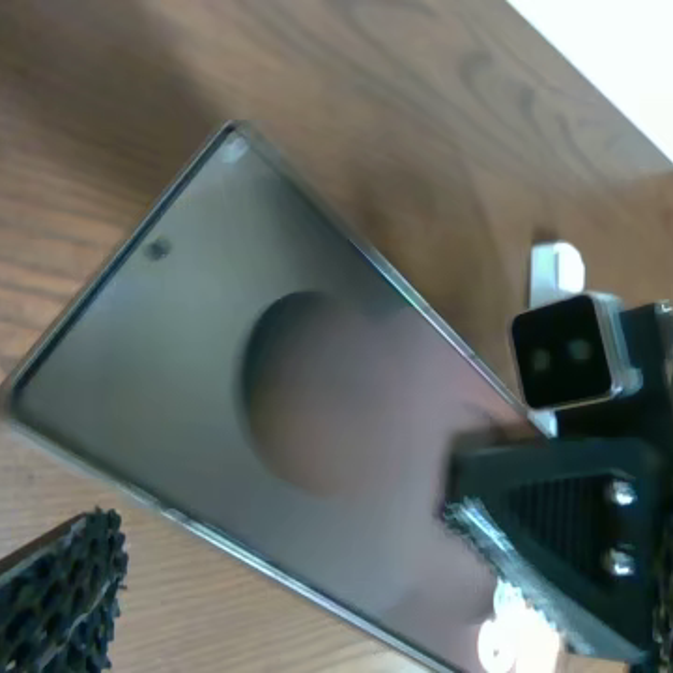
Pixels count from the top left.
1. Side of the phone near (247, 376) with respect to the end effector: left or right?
Left, no doubt.
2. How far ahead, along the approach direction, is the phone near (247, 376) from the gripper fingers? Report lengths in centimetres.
It's 3.6 cm.
